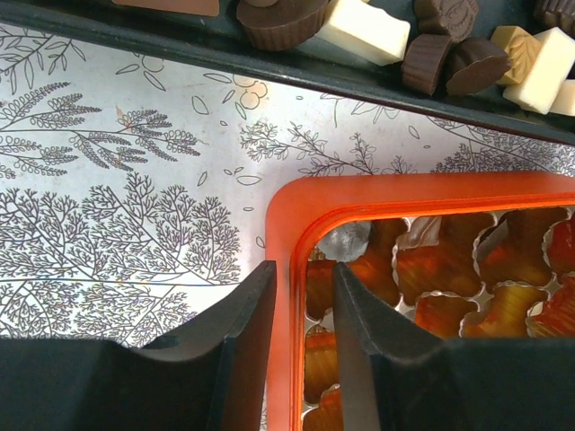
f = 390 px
Which is nearer in depth, the spot at pixel (267, 261) or the spot at pixel (561, 31)?
A. the spot at pixel (267, 261)
B. the spot at pixel (561, 31)
A
Which is nearer in depth, the spot at pixel (287, 255) or the orange box at (466, 184)?
A. the orange box at (466, 184)
B. the spot at pixel (287, 255)
B
Which is nearer in depth, the spot at pixel (61, 285) or the spot at pixel (360, 318)?
A. the spot at pixel (360, 318)
B. the spot at pixel (61, 285)
A
Tell me how far it is between the spot at pixel (287, 255) and the orange box at (466, 184).
A. 48 mm
B. 98 mm
C. 197 mm
D. 24 mm
B
Can you tell how far the spot at pixel (45, 240) is from the camera?
A. 169 mm
B. 78 mm
C. 362 mm
D. 779 mm
A
depth of the spot at pixel (553, 104)
A. 275 mm
B. 128 mm
C. 188 mm
C
how far is the spot at pixel (61, 285) from the spot at pixel (561, 31) in real life
A. 401 mm
B. 261 mm
B
